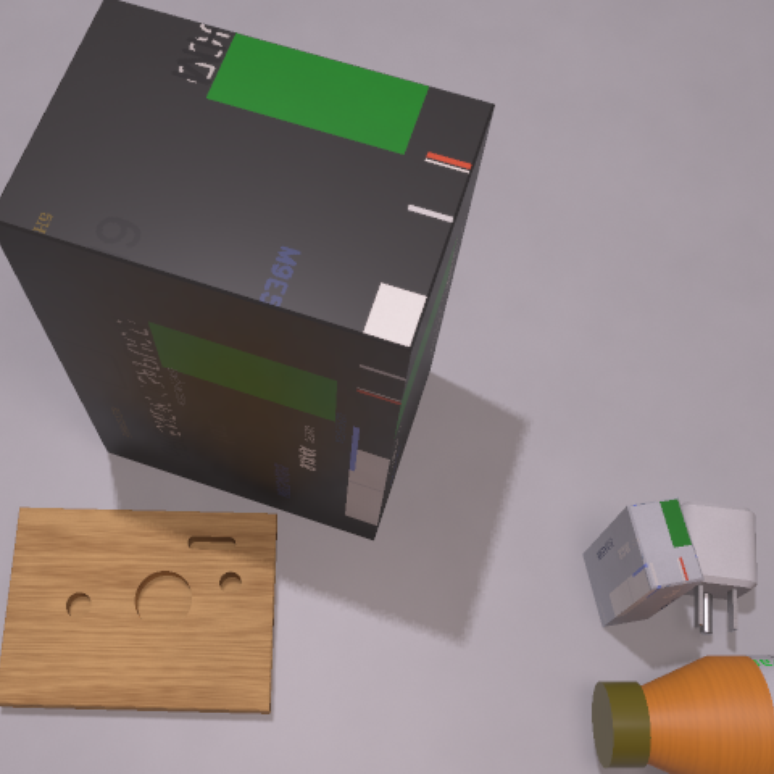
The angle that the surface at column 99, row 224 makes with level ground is 0°.
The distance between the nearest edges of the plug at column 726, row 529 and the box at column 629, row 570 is 1 cm.
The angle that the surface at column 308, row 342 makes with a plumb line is 0°.
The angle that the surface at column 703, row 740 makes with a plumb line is 59°.
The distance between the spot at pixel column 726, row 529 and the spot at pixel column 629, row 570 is 6 cm.
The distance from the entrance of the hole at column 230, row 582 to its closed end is 1 cm.
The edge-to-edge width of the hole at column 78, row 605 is 1 cm.
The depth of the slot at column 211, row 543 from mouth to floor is 1 cm.
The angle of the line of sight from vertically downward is 23°.
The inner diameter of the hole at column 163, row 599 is 2 cm.
